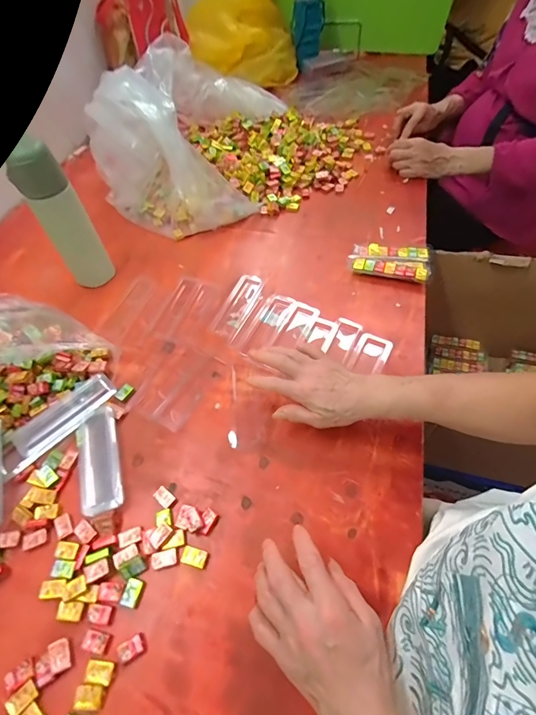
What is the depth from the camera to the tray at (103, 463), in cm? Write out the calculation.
Opposite edges: (96, 410), (108, 515)
True size across the line of sight ≈ 13.6 cm
Size in the image = sqrt((108 - 96)^2 + (515 - 410)^2) = 106 px
Focal length ≈ 350 px
Depth = focal length * true size / size in the image = 350 * 13.6 / 106 = 44.9 cm
